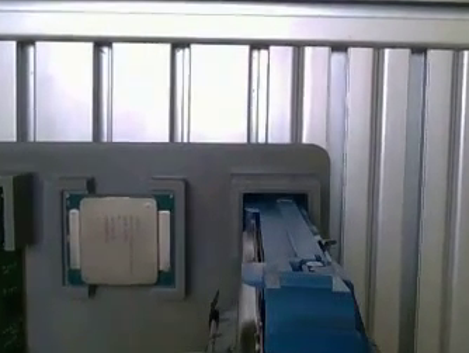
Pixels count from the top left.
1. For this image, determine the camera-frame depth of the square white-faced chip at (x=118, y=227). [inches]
Depth: 10.3 in.
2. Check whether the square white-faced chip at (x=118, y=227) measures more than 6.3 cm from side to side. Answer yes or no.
no
